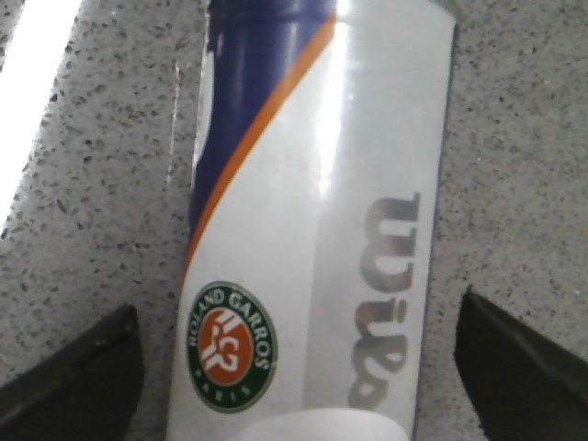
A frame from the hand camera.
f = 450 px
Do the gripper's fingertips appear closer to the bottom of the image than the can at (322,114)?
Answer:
yes
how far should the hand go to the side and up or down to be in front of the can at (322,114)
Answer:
0 cm right / 6 cm up
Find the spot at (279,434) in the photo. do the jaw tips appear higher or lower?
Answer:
higher
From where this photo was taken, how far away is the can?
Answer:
10 cm
